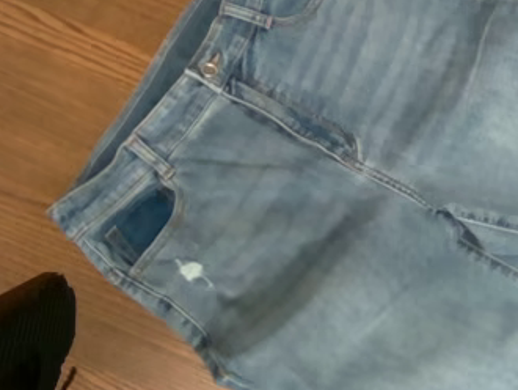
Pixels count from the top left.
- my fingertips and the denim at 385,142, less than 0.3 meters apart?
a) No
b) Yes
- a
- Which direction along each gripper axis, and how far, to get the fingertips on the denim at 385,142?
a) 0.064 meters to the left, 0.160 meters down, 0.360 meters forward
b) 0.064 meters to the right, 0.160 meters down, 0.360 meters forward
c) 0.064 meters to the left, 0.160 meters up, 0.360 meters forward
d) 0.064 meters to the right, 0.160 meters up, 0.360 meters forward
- b
